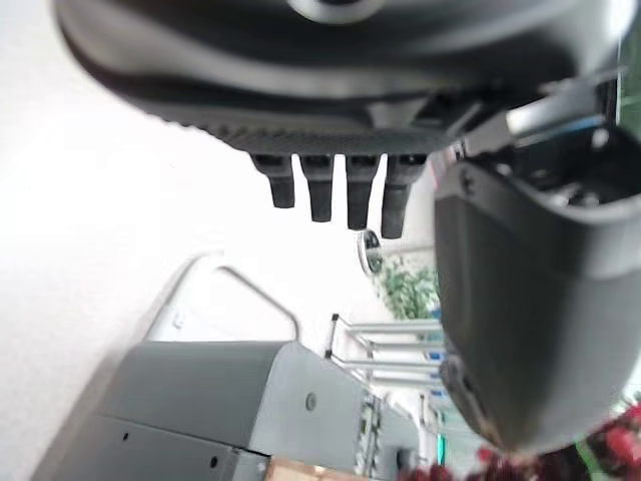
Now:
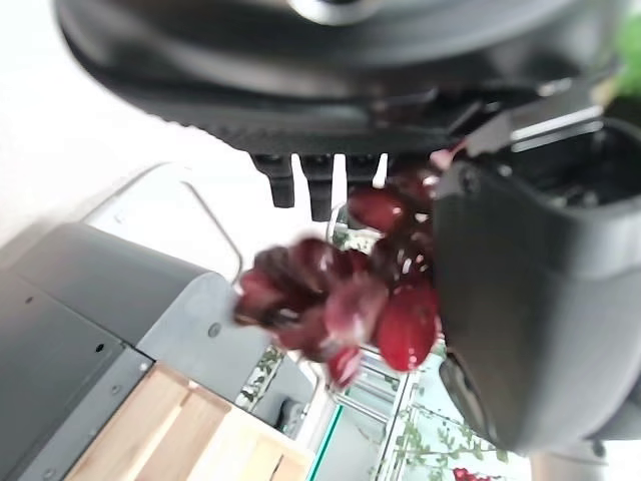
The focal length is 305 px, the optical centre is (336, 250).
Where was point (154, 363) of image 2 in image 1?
[270, 459]
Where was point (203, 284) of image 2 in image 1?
[286, 356]
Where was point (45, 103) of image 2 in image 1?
[83, 244]
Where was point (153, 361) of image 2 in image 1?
[268, 457]
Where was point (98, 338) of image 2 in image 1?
[209, 452]
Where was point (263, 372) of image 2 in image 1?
[368, 430]
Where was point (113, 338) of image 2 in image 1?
[223, 446]
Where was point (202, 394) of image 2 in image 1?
[332, 476]
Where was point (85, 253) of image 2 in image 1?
[162, 368]
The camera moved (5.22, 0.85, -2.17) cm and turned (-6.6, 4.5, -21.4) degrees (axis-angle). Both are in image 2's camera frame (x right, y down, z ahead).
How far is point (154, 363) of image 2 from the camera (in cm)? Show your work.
In image 1: (270, 459)
Lens distortion: small
Without the rotation = (270, 459) rotated by (6.6, -4.5, 21.4) degrees = (186, 376)
Disparity in x = 186 − 154 = 32 px
Pixels from centre = 186 − 336 = -150 px
Depth = (focal length × move right − pixels from centre × move ahead) ÷ disparity = (305 × 5.22 − (-150) × (-2.17)) ÷ 32 = (1592.1 − 325.5) ÷ 32 = 1266.6 ÷ 32 = 39.6 cm
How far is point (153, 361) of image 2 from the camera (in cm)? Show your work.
In image 1: (268, 457)
Lens distortion: small
Without the rotation = (268, 457) rotated by (6.6, -4.5, 21.4) degrees = (185, 374)
Disparity in x = 185 − 153 = 32 px
Pixels from centre = 185 − 336 = -151 px
Depth = (focal length × move right − pixels from centre × move ahead) ÷ disparity = (305 × 5.22 − (-151) × (-2.17)) ÷ 32 = (1592.1 − 327.67) ÷ 32 = 1264.43 ÷ 32 = 39.5 cm
